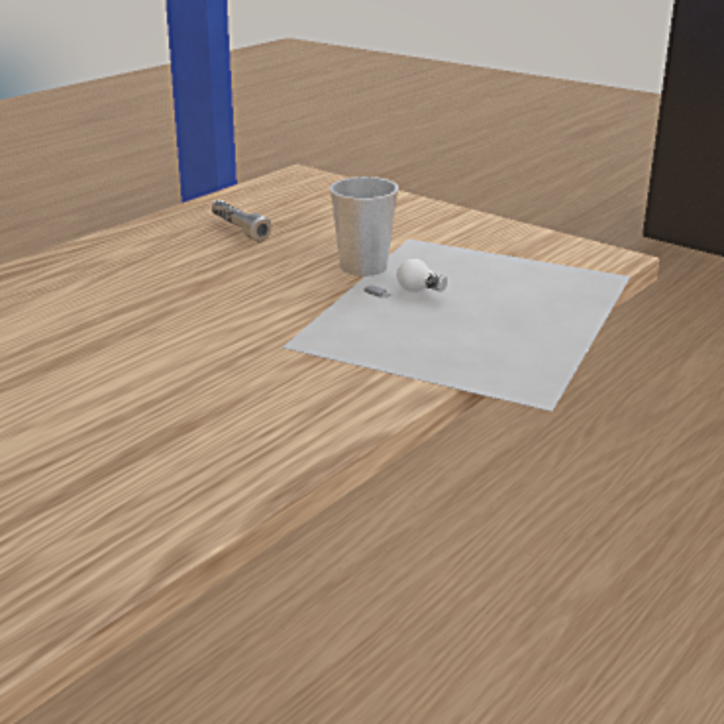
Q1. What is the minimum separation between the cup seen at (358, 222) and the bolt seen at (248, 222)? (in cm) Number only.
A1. 10.9

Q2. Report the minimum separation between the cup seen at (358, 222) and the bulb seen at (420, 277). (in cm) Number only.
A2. 3.5

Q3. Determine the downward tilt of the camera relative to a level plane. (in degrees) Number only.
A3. 29

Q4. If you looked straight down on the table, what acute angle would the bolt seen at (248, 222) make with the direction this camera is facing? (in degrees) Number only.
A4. 39

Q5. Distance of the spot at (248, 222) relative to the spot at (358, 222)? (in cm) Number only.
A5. 17.4

